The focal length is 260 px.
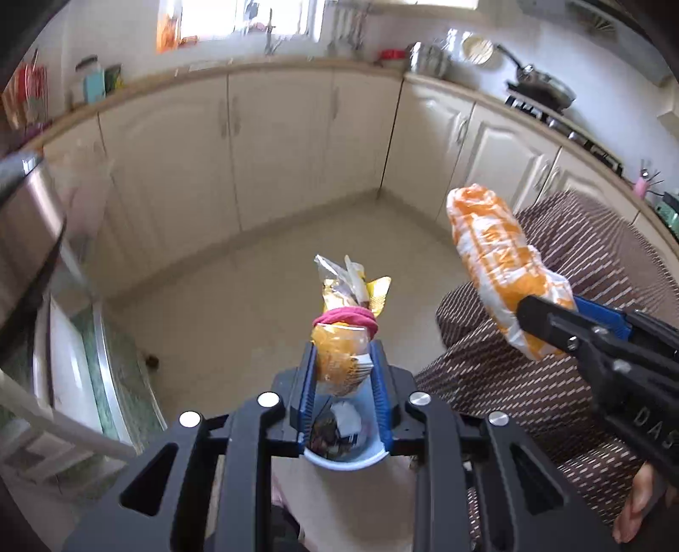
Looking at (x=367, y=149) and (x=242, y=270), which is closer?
(x=242, y=270)

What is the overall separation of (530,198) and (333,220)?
37.59 inches

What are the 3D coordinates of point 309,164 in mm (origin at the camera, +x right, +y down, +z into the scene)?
(-140, -515, 1046)

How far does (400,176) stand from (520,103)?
30.98 inches

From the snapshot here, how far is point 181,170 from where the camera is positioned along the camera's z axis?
27.20 inches

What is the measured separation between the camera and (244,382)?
72.2 centimetres

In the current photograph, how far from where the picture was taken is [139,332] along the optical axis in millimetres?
755

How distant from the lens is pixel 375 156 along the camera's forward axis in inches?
49.97

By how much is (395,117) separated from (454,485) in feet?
4.786

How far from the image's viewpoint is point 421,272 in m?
1.140

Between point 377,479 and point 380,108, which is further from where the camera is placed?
point 380,108

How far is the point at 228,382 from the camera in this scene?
2.344 ft

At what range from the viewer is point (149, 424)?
0.405 m

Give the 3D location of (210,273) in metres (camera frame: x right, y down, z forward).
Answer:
(-0.545, -0.043, 0.990)

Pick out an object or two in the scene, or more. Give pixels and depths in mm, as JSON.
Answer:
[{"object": "knotted snack bag", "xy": [339, 357], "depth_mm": 107}]

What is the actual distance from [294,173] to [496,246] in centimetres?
104.3

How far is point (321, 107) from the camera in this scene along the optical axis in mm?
869

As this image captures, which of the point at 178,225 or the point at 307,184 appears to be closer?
the point at 178,225
